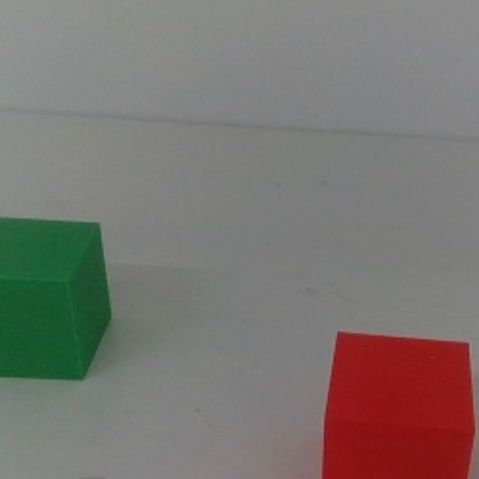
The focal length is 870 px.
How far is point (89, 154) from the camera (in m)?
0.560
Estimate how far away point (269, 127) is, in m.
0.631
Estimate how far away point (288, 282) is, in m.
0.444
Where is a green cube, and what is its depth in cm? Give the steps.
Location: (23, 276)
Edges: (22, 377), (29, 220)
Span in the image = √((29 − 22)² + (377 − 220)²) = 157 px
Actual span ≈ 6.8 cm
Distance from the camera = focal length × actual span / span in the image = 870 × 6.8 / 157 = 37.7 cm
